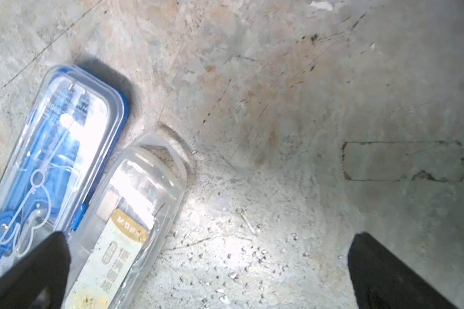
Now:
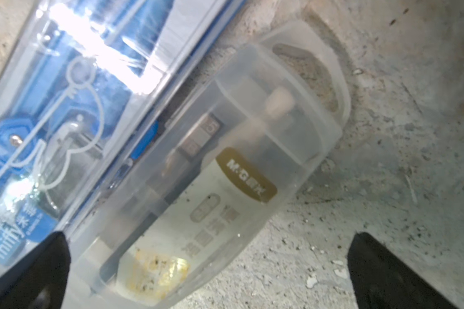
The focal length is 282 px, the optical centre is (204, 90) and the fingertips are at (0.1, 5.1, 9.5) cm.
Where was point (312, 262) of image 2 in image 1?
[203, 293]
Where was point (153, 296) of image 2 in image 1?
out of view
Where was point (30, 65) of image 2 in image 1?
[13, 179]
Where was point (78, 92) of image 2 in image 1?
[36, 190]
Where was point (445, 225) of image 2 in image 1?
[278, 246]
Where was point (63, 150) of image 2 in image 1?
[30, 228]
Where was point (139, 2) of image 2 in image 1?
[64, 136]
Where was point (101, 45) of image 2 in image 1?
[47, 162]
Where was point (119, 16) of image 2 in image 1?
[55, 145]
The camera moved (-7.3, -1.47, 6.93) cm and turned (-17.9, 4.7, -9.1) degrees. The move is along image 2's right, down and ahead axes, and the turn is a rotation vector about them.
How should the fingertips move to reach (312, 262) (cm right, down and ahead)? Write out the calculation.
In image 1: (203, 293)
Lens distortion: small
Without the rotation = (203, 293) rotated by (17.9, -4.7, 9.1) degrees = (160, 178)
Parallax in x = 160 − 312 = -152 px
Pixels from centre = 160 − 204 = -44 px
Depth = (focal length × move right − pixels from centre × move ahead) / parallax = (282 × (-7.3) − (-44) × 6.93) / (-152) = (-2058.6 − (-304.92)) / (-152) = -1753.68 / (-152) = 11.5 cm
Right of the camera ≈ 4.4 cm
Down from the camera ≈ 6.5 cm
From the fingertips = (right, down, depth) − fingertips = (4.4, 6.5, 11.5) − (0.1, 5.1, 9.5) = (4.3, 1.4, 2.0) cm
Between the fingers? no
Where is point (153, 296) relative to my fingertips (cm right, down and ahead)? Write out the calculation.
In image 1: out of view, so can't triangulate
Depth by eye ≈ 10.7 cm
Right of the camera ≈ -2.0 cm
Down from the camera ≈ 7.3 cm
From the fingertips = (right, down, depth) − fingertips = (-2.0, 7.3, 10.7) − (0.1, 5.1, 9.5) = (-2.1, 2.2, 1.2) cm
Between the fingers? no
